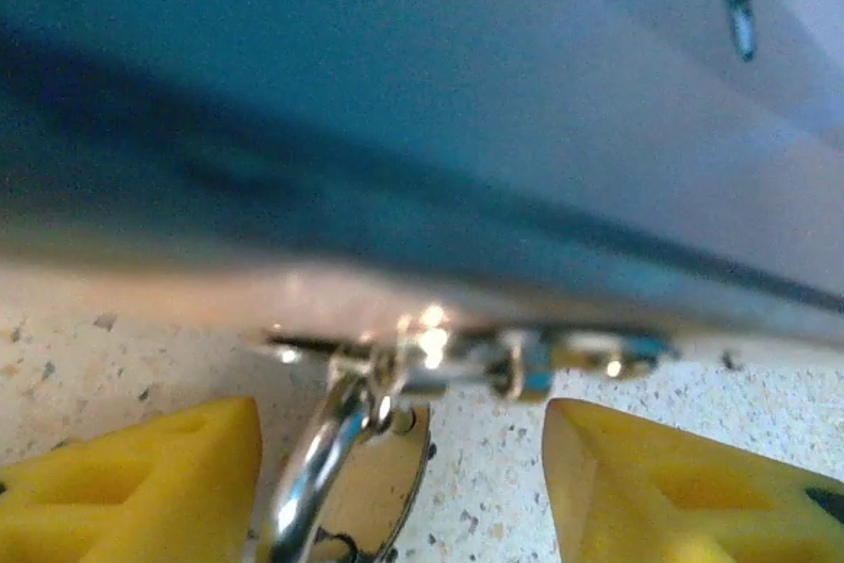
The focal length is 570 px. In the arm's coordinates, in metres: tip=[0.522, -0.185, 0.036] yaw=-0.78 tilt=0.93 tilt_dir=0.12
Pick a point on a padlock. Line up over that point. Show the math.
Padlock: pixel (363, 489)
Where the gripper would land: (330, 415)
Offset right in the picture ≈ 0.006 m
Offset up in the picture ≈ -0.013 m
Picture right, in the arm's axes = (cos(yaw), sin(yaw)) = (cos(-0.78), sin(-0.78)) = (0.711, -0.703)
Picture up, in the arm's axes = (-sin(yaw), cos(yaw)) = (0.703, 0.711)
Move = offset right · picture right + offset up · picture up = 0.006 · (0.711, -0.703) + (-0.013) · (0.703, 0.711) = (-0.005, -0.013) m
Goal = tip + move = (0.522, -0.185) + (-0.005, -0.013) = (0.517, -0.198) m
Distance to move = √((-0.005)² + (-0.013)²) = 0.014 m
Lined up before moving (within 0.02 m)? 0.014 < 0.02, so yes
